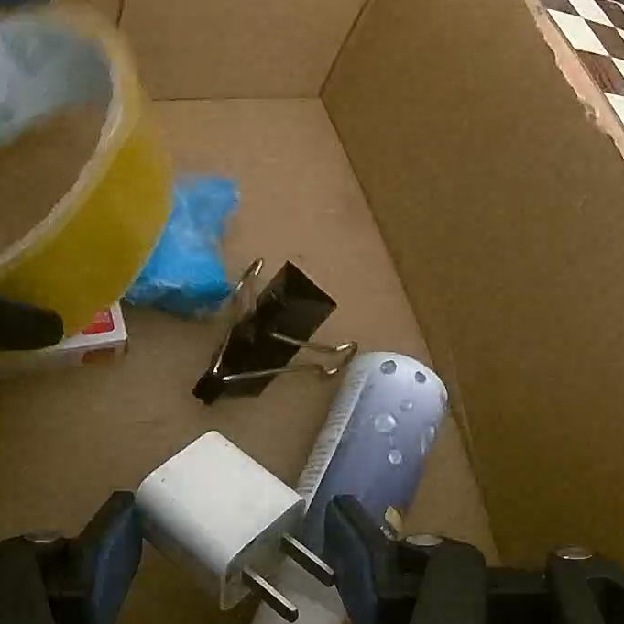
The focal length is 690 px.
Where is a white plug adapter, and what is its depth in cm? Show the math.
Pixel: (219, 518)
Endpoints: (194, 577), (283, 482)
Size in the image = √((283 − 194)² + (577 − 482)²) = 130 px
Physical size ≈ 2.6 cm
Distance from the camera = focal length × physical size / size in the image = 690 × 2.6 / 130 = 13.8 cm
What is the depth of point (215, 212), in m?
0.218
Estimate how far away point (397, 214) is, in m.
0.244
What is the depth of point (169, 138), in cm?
25.5
